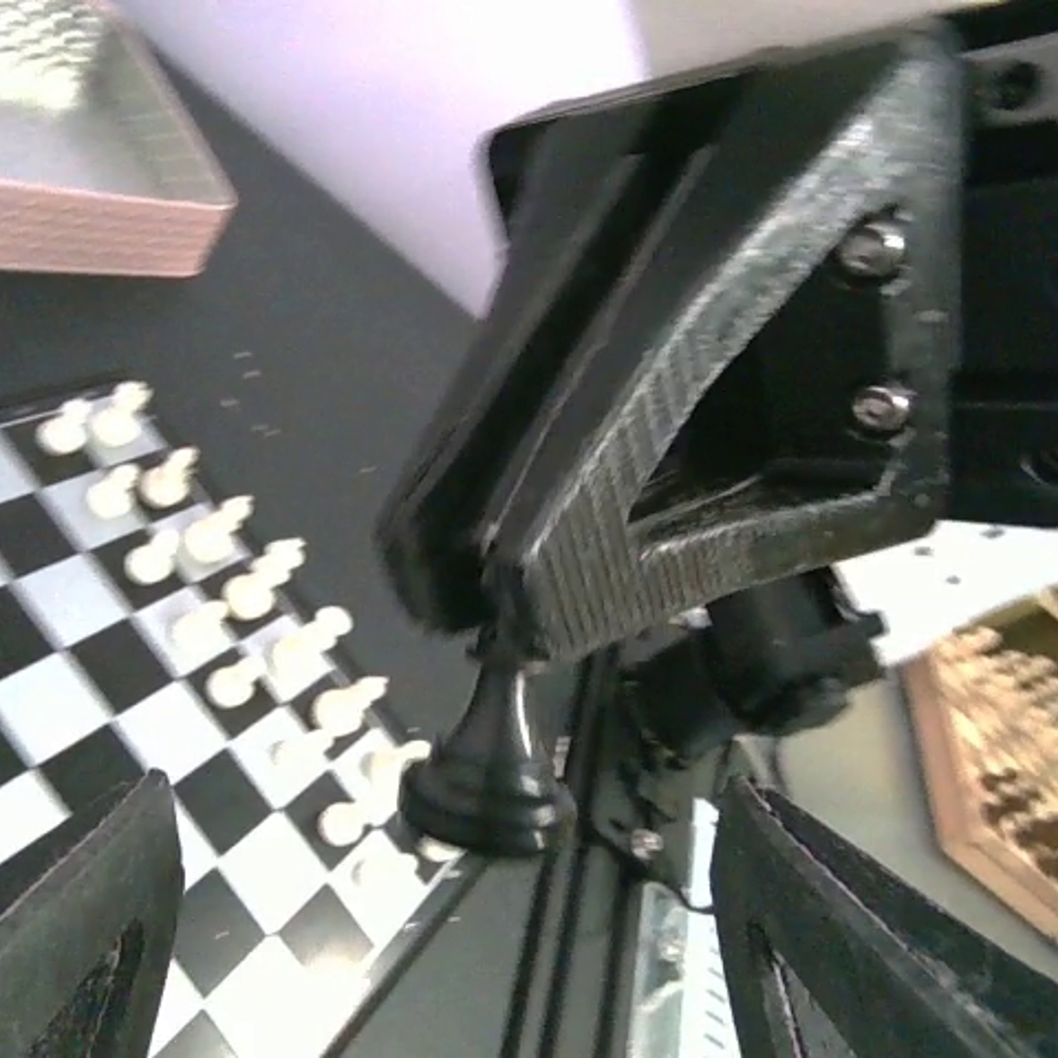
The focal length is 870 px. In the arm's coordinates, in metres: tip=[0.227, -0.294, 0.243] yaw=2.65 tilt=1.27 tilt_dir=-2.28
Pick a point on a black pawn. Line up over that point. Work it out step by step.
Black pawn: at (490, 761)
Going straight down, the gripper lands at: (449, 833)
Gap right in the picture ≈ -0.005 m (measured in the arm's xy plane; from this camera angle, the point appears right of the landing spot)
Gap up in the picture ≈ 0.001 m
Picture right, in the arm's axes = (cos(yaw), sin(yaw)) = (cos(2.65), sin(2.65)) = (-0.882, 0.472)
Picture up, in the arm's axes = (-sin(yaw), cos(yaw)) = (-0.472, -0.882)
Move = gap right × picture right + gap up × picture up = -0.005 × (-0.882, 0.472) + 0.001 × (-0.472, -0.882) = (0.004, -0.003) m
Target = tip + move = (0.227, -0.294) + (0.004, -0.003) = (0.231, -0.297) m
Length of the move = √(0.004² + (-0.003)²) = 0.005 m
Already lined up (within 0.02 m)? 0.005 < 0.02, so yes
